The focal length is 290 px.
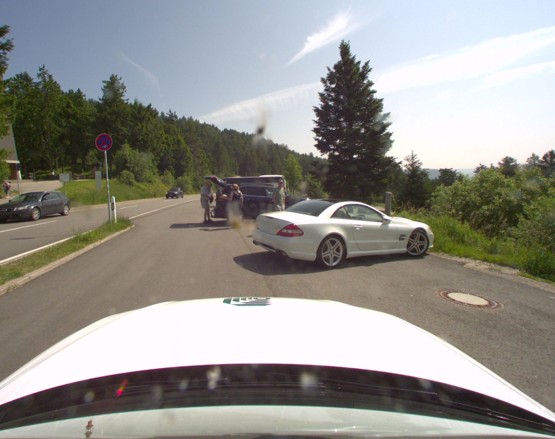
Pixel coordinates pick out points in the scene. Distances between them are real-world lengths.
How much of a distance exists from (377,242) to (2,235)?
1124 centimetres

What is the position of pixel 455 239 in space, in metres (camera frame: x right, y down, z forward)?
(4.79, 0.47, 8.73)

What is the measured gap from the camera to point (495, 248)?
8341mm

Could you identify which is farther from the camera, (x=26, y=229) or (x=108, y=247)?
(x=26, y=229)

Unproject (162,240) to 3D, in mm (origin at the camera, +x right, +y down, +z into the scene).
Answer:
(-3284, 581, 8036)

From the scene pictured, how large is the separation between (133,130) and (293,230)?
59.3m

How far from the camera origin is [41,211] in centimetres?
1343

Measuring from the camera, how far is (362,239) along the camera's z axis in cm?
633

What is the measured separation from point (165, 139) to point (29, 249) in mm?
74029

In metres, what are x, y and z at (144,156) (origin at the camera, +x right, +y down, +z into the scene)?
(-23.41, -10.79, 47.67)

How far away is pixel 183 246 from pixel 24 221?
11.3 meters

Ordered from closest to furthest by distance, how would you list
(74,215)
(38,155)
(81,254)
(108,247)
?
(81,254) → (108,247) → (74,215) → (38,155)

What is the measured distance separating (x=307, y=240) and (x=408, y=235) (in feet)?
9.05

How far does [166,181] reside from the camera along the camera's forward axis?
62.7 metres

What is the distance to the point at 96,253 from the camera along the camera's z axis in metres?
6.41

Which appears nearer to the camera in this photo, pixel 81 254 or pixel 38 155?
pixel 81 254

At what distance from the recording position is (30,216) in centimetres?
1287

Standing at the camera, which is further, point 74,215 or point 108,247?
point 74,215

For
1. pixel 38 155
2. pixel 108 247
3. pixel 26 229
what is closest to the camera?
pixel 108 247

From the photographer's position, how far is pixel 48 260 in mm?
5439

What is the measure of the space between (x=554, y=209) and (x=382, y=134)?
30.7 feet

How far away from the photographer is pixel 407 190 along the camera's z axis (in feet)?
99.3

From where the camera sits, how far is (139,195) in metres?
40.9
